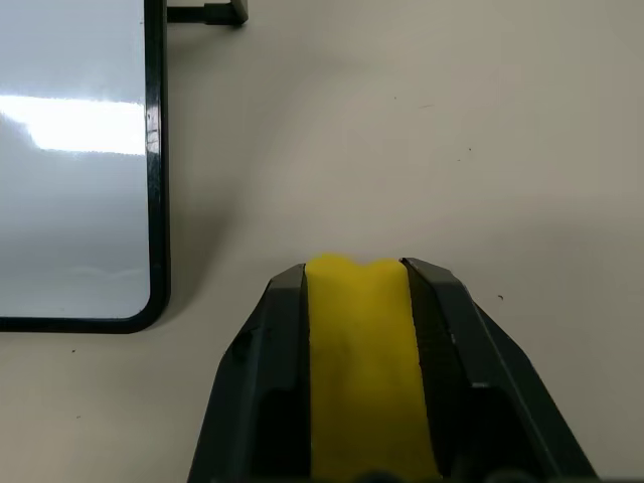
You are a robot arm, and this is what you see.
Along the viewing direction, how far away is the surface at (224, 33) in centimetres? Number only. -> 10.8
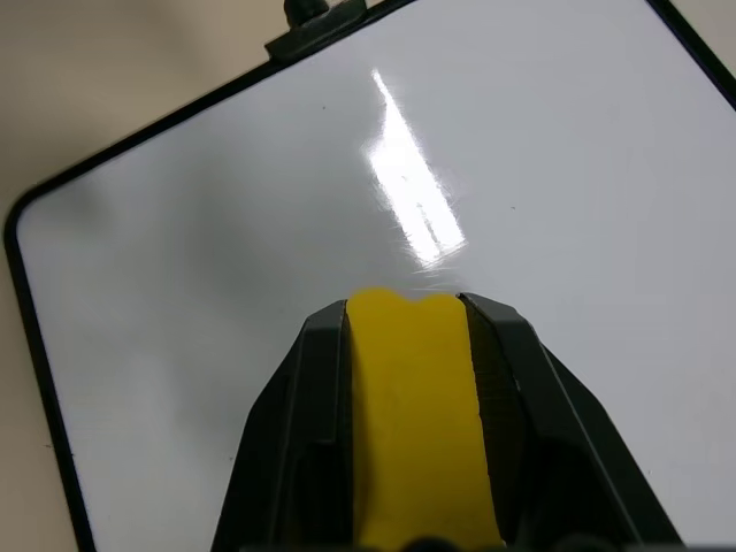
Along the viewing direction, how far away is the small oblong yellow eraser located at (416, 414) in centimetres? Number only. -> 8.2
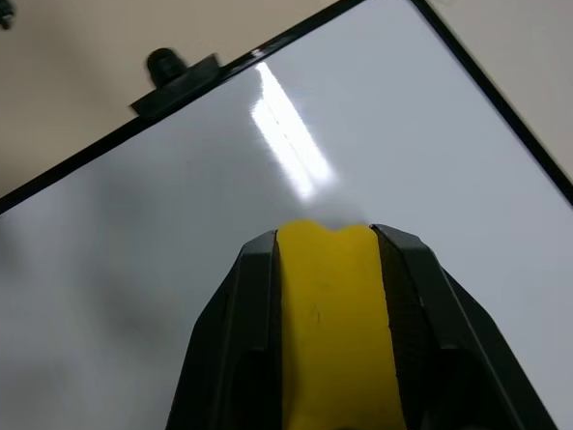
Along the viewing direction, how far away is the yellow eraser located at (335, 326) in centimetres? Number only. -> 8.2
